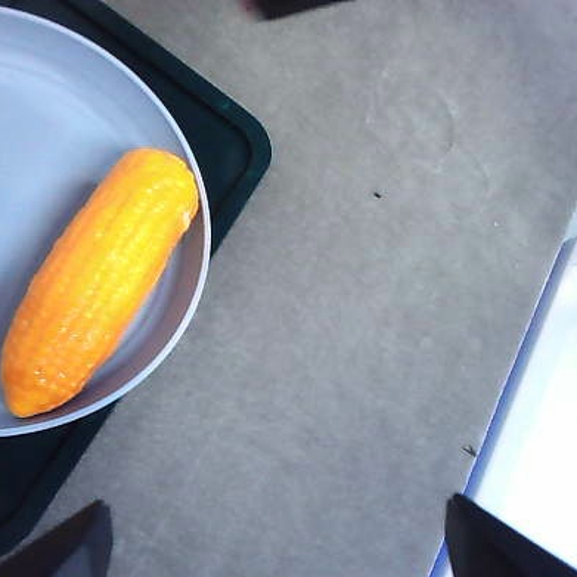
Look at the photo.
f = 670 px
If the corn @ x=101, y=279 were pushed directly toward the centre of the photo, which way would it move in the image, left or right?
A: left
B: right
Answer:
B
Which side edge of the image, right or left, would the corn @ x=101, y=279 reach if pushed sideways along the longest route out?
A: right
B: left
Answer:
A
